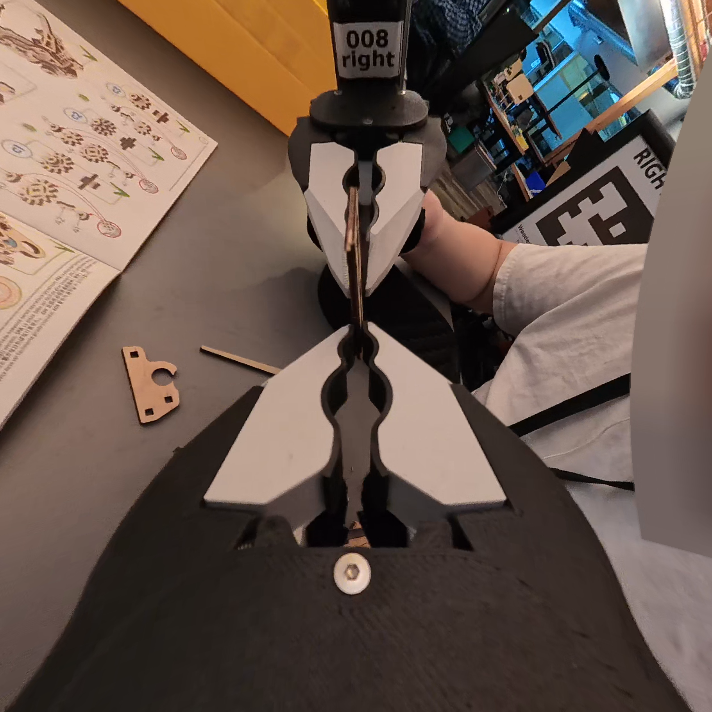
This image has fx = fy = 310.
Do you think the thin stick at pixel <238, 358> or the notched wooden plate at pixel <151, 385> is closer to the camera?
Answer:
notched wooden plate
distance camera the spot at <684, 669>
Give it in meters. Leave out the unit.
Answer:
0.186
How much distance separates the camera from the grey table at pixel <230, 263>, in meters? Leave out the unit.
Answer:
0.217
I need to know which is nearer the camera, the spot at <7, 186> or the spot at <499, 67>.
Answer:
spot at <7, 186>
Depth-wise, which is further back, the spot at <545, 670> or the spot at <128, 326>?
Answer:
spot at <128, 326>
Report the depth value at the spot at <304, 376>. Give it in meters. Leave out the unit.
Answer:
0.100
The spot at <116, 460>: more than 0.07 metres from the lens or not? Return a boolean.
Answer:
true
